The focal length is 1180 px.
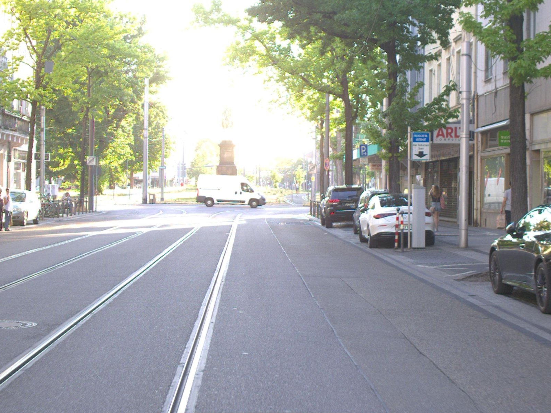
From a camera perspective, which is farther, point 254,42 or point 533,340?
point 254,42

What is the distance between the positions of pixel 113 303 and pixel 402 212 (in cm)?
1784

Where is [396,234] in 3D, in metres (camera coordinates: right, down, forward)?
(3.31, 0.76, 32.45)

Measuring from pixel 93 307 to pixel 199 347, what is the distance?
4.02 m

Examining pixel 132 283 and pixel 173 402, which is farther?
pixel 132 283

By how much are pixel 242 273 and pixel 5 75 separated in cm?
4739

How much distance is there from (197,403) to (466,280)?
43.1 feet

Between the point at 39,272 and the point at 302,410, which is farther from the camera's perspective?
the point at 39,272

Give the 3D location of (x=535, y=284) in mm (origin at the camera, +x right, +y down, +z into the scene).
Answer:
(3945, 1175, 18003)

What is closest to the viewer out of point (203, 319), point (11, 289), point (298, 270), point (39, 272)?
point (203, 319)

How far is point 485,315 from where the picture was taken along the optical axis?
15.2 metres

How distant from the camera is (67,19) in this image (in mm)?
52826

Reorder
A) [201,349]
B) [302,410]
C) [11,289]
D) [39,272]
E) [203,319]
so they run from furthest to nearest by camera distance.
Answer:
[39,272], [11,289], [203,319], [201,349], [302,410]

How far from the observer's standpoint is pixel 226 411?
809cm

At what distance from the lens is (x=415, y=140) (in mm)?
38236

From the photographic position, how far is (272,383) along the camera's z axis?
30.2 ft

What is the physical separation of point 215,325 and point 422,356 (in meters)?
2.92

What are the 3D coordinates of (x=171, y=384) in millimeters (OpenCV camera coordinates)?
(-801, 1365, 9102)

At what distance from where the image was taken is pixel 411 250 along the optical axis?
100 ft

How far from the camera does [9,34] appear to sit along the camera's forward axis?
220 ft

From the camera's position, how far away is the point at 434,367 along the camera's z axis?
10.5 metres

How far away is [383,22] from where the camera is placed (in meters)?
36.0

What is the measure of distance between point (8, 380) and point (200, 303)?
679 centimetres
